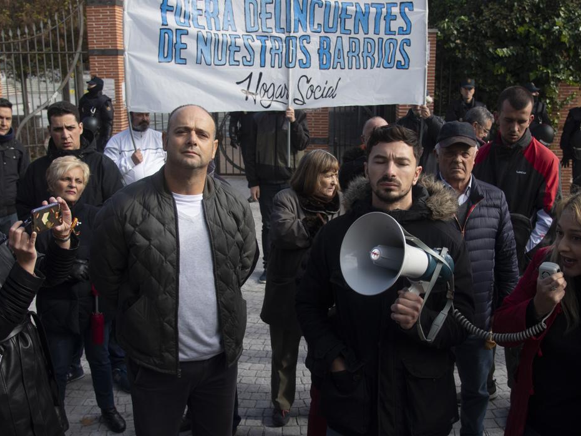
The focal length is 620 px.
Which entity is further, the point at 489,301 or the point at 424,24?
the point at 424,24

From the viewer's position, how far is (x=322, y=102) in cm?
546

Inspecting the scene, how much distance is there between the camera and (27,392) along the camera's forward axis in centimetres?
277

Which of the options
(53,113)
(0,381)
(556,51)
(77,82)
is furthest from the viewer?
(77,82)

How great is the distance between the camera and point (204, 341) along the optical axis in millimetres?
2984

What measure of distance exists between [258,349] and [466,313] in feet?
10.3

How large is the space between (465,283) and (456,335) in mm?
228

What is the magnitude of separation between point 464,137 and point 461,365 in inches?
53.3

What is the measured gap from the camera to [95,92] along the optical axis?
35.8 ft

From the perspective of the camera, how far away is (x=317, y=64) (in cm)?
540

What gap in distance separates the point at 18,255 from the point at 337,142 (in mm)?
11710

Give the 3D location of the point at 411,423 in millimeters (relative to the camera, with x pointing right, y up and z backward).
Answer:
(490, -829, -2468)

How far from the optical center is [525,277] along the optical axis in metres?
2.62

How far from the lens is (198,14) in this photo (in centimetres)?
499

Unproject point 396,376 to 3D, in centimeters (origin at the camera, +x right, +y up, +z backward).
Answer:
(43, -64, -248)

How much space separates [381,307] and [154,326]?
3.49 ft

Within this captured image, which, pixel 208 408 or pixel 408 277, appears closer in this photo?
pixel 408 277

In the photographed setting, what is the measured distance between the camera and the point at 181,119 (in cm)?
291

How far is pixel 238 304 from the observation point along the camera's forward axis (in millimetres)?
3097

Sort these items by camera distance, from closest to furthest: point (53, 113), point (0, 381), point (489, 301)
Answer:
point (0, 381) → point (489, 301) → point (53, 113)

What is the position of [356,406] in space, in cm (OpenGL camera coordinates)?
(27, -77, -252)

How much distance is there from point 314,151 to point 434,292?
1633 mm

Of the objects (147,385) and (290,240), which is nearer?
(147,385)
